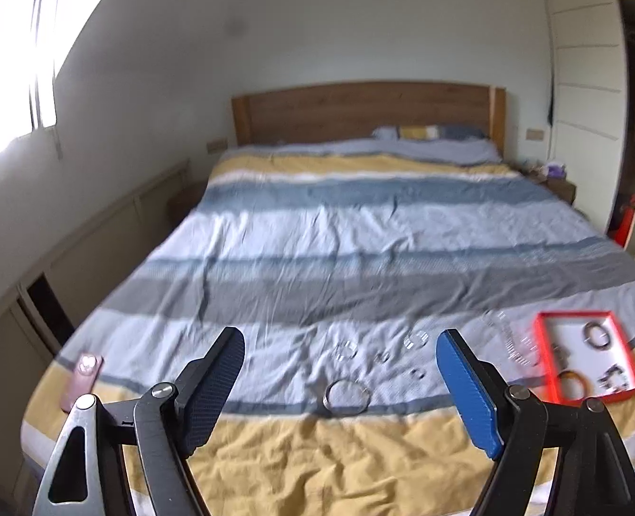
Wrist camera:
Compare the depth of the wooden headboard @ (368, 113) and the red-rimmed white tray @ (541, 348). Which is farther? The wooden headboard
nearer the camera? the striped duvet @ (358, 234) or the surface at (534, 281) The surface at (534, 281)
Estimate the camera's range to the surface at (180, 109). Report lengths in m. 1.80 metres
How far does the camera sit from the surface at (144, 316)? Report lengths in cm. 60 centimetres
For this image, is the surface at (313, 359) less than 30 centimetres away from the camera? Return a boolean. False
